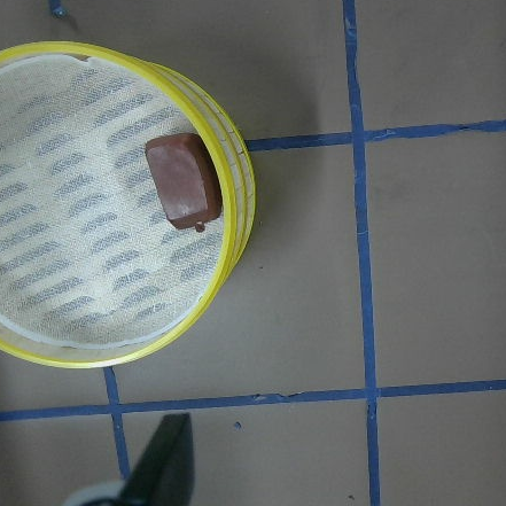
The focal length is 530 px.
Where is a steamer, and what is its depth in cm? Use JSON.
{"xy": [235, 202], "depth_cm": 36.5}
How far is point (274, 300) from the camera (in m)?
0.488
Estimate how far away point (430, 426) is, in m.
0.509
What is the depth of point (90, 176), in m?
0.390
